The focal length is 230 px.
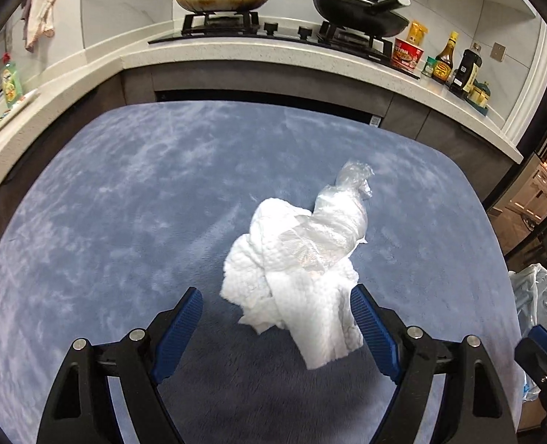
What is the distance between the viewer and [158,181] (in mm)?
193

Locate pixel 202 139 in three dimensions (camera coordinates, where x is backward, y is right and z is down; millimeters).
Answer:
(-237, -81, -94)

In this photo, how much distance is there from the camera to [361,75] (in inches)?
15.20

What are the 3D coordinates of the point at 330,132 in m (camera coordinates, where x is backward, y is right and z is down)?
(-0.270, 0.073, -0.116)

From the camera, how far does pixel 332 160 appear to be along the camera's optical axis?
233 mm

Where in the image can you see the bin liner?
(539, 300)

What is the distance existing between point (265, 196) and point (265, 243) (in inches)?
2.66

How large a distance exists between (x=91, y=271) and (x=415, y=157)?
39.7 cm

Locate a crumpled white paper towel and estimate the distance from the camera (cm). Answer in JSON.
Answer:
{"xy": [293, 281], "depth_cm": 13.1}

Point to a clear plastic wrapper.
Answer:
(339, 215)

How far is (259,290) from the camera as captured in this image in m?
0.134

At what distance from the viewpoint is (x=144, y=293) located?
130 mm

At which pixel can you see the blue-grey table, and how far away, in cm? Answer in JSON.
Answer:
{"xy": [127, 215], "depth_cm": 16.7}

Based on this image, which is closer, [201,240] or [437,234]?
[201,240]

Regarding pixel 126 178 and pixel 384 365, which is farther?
pixel 126 178

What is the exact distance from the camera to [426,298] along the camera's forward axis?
144 millimetres

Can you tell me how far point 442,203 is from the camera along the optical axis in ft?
0.714

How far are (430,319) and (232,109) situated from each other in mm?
334

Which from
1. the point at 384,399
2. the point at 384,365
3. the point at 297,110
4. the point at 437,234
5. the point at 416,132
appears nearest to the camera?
the point at 384,365

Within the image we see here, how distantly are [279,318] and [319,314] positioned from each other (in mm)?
24

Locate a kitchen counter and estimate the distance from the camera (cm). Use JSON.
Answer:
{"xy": [311, 61], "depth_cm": 37.8}

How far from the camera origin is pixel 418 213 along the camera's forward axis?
0.200m
